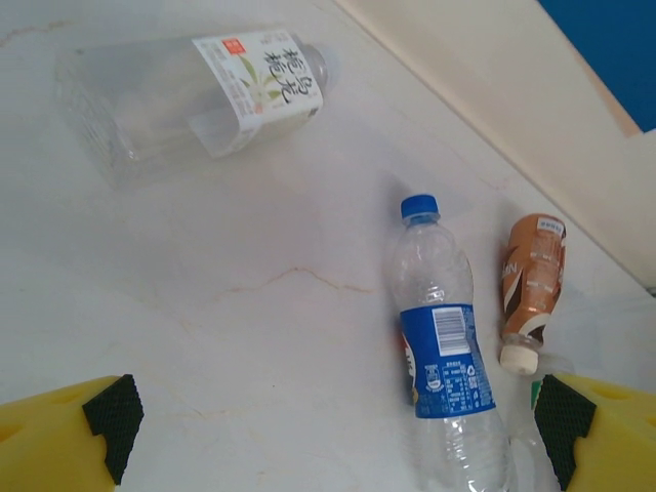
* **the surface at [640, 460] range from camera:** 63 mm
* **depth of the surface at [99, 414]:** 81 mm
* **distance between the surface at [247, 54] and the surface at [640, 460]:** 264 mm
